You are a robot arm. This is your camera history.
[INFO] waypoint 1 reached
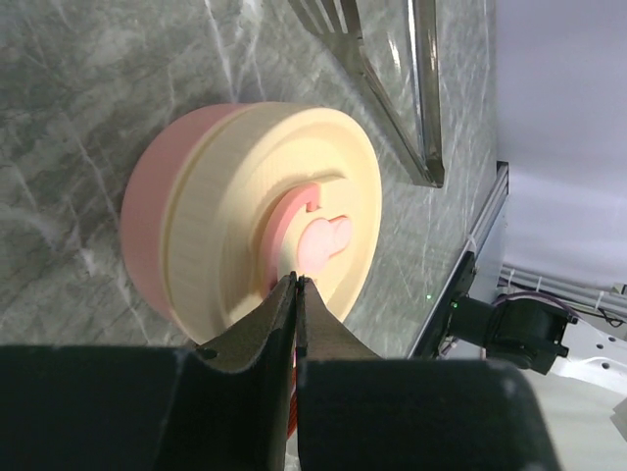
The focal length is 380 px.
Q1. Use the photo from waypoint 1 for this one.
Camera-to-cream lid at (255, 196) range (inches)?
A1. 5.4 inches or so.

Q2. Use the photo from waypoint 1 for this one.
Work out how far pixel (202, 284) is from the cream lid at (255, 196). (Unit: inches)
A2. Roughly 1.4 inches in a straight line.

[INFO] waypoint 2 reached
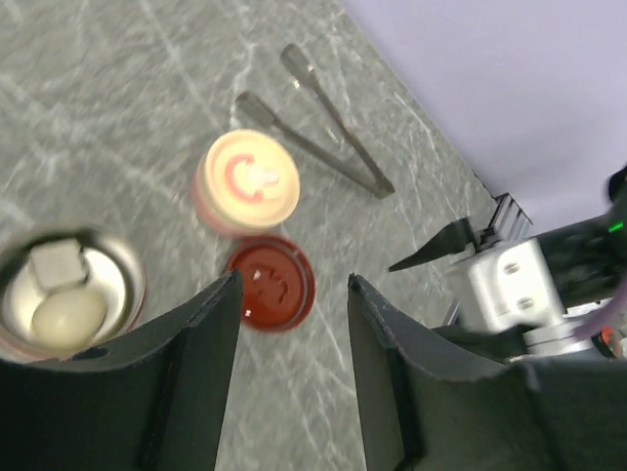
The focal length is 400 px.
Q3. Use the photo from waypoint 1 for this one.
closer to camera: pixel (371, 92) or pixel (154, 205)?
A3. pixel (154, 205)

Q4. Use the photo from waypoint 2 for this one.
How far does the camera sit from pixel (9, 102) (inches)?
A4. Looks like 15.5 inches.

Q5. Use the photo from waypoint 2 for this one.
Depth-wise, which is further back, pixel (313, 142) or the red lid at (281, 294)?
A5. Pixel (313, 142).

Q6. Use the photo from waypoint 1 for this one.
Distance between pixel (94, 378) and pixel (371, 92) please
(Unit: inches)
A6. Roughly 10.8 inches in a straight line.

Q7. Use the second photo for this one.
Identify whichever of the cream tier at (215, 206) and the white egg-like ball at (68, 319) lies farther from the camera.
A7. Probably the cream tier.

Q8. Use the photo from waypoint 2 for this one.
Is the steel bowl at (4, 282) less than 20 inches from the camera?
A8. Yes.

